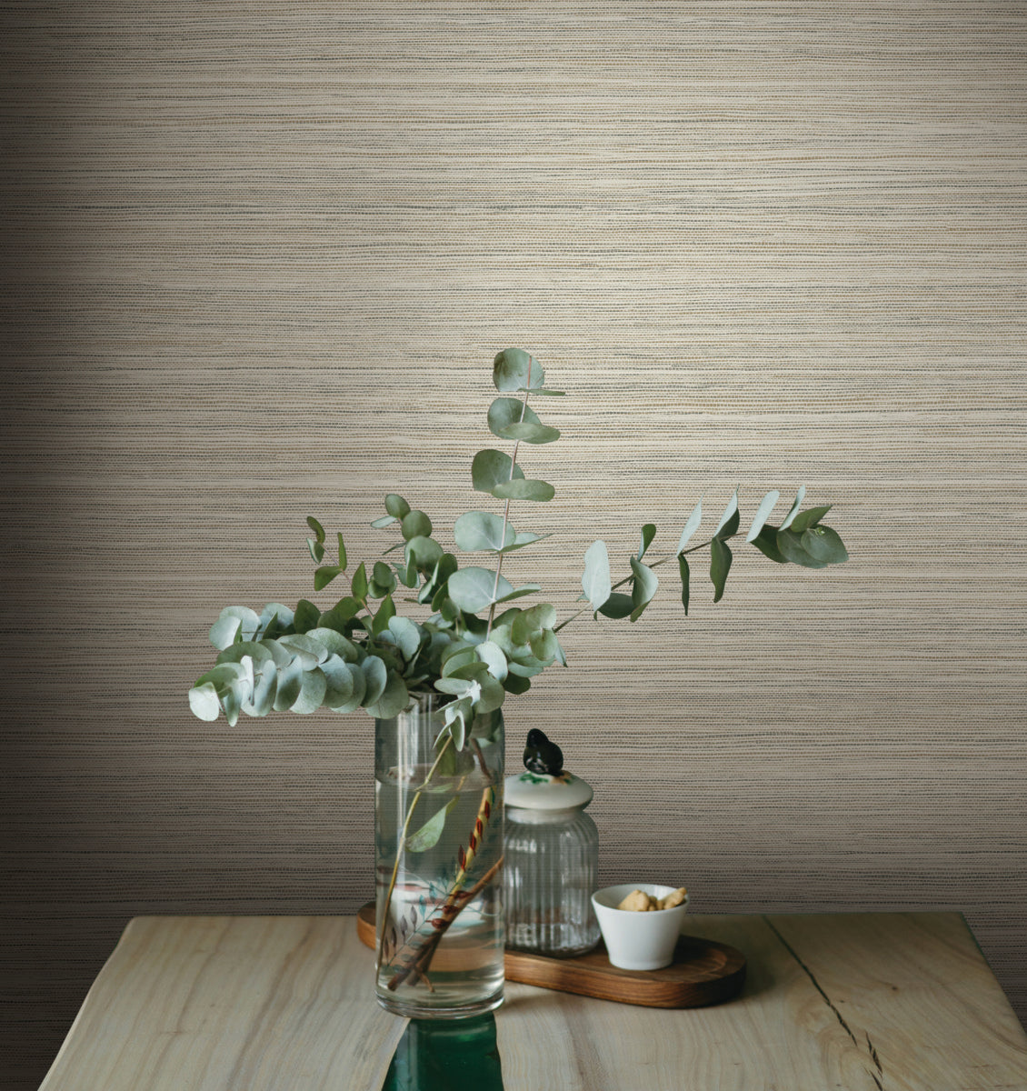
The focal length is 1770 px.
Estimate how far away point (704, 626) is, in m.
1.764
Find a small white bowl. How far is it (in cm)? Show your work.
Position in the image: (638, 927)
Endpoints: (596, 890), (673, 958)
Span in pixels = sqrt((673 - 596)^2 + (958 - 890)^2) = 103 px
Real span ≈ 8.0 cm
Depth = focal length * real span / span in pixels = 1770 * 8.0 / 103 = 137.5 cm
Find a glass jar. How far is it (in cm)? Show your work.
Position in the image: (551, 864)
Endpoints: (546, 775), (553, 955)
Span in pixels = sqrt((553 - 546)^2 + (955 - 775)^2) = 180 px
Real span ≈ 14.7 cm
Depth = focal length * real span / span in pixels = 1770 * 14.7 / 180 = 144.6 cm
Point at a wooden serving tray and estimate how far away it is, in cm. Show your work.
Position in the image: (615, 983)
Endpoints: (360, 937), (742, 983)
Span in pixels = sqrt((742 - 360)^2 + (983 - 937)^2) = 385 px
Real span ≈ 30.0 cm
Depth = focal length * real span / span in pixels = 1770 * 30.0 / 385 = 137.9 cm
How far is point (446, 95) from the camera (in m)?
1.732
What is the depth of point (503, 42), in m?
1.733
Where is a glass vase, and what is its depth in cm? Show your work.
Position in the image: (438, 864)
Endpoints: (434, 694), (441, 1016)
Span in pixels = sqrt((441 - 434)^2 + (1016 - 694)^2) = 322 px
Real span ≈ 24.6 cm
Depth = focal length * real span / span in pixels = 1770 * 24.6 / 322 = 135.2 cm
